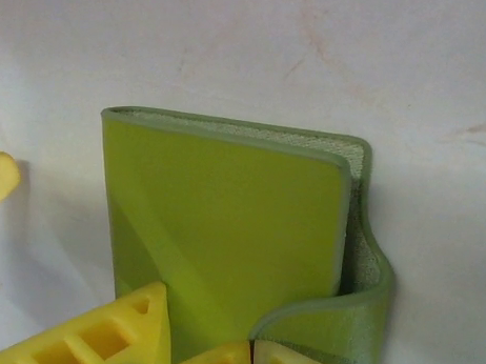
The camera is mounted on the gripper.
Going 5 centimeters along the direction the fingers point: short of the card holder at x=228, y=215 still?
no
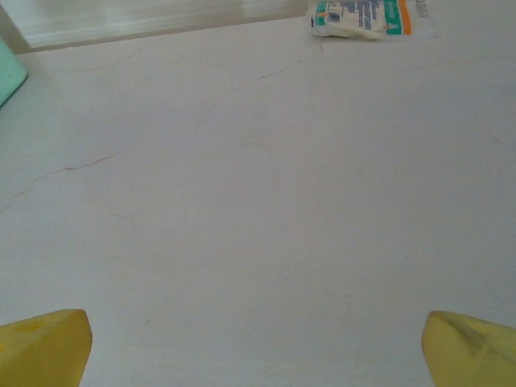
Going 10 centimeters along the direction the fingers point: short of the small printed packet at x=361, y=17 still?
yes
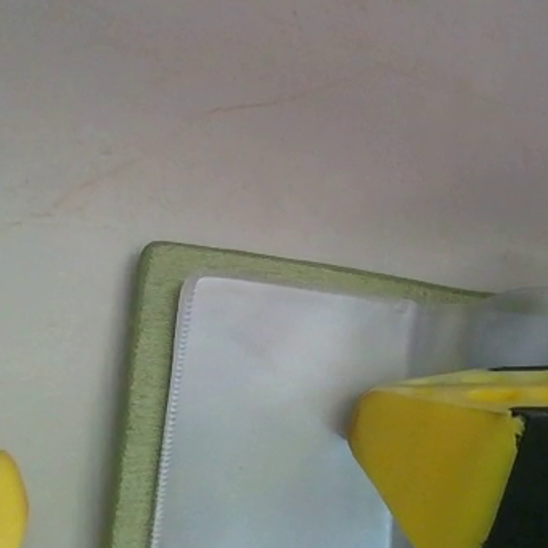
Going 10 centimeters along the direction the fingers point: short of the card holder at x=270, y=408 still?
no
